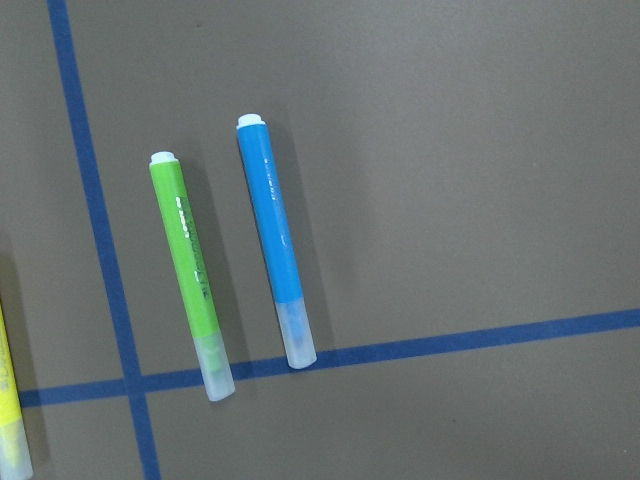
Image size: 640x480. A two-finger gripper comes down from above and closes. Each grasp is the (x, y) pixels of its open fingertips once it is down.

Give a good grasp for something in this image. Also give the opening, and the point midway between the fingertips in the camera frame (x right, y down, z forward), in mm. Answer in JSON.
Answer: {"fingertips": [[164, 282], [227, 268]], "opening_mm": 36, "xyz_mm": [-68, 20, 254]}

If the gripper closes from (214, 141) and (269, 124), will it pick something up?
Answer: No

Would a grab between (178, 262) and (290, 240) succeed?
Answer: No

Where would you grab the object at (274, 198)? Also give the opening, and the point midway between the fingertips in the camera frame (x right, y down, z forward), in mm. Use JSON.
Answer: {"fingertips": [[244, 249], [312, 235]], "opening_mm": 38, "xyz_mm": [-23, 2, 250]}

